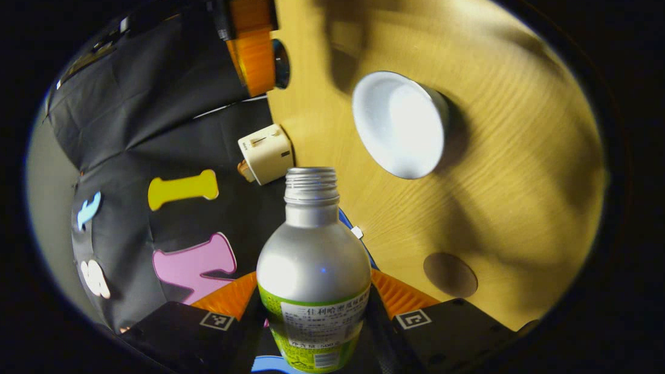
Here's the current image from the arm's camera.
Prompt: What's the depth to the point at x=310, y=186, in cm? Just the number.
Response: 8.8

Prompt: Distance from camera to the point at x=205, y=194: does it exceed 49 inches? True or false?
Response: False.

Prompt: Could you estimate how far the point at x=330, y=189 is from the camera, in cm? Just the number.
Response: 9.2

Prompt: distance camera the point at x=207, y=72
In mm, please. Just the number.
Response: 508

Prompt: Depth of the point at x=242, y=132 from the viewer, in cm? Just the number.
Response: 63.0

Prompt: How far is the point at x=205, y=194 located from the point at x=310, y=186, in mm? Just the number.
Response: 618

